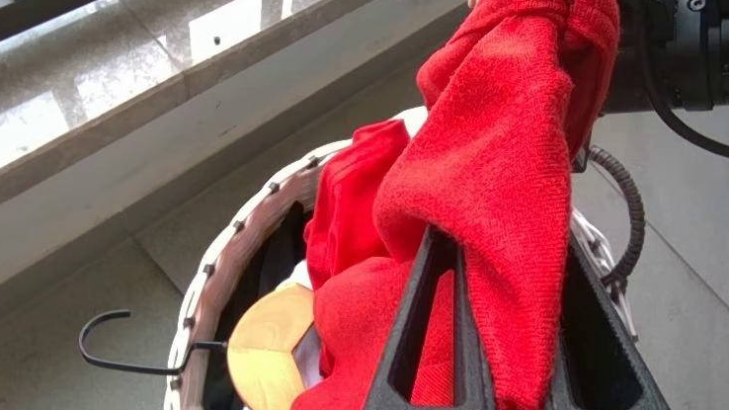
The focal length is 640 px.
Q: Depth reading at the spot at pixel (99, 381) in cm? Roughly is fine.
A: 75 centimeters
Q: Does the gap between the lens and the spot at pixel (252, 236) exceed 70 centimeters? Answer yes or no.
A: no
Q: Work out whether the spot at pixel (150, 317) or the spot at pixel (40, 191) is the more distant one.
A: the spot at pixel (150, 317)
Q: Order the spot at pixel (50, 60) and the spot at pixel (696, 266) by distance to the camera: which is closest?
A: the spot at pixel (50, 60)
